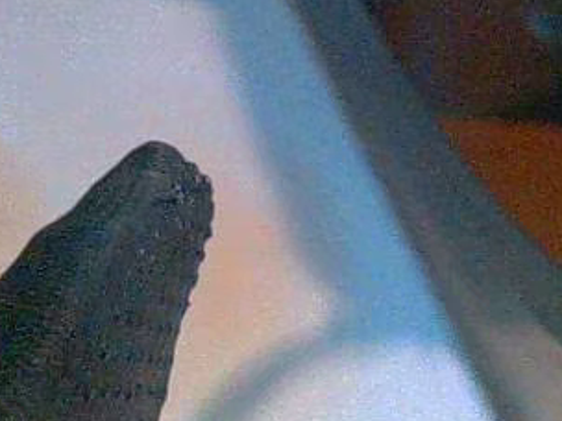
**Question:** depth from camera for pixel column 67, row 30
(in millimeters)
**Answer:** 249

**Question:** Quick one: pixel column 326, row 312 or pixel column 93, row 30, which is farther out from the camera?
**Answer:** pixel column 93, row 30

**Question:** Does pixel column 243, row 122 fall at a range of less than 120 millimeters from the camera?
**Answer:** No.

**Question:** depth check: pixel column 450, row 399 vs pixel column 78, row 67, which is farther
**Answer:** pixel column 78, row 67

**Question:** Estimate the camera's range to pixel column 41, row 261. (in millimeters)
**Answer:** 76

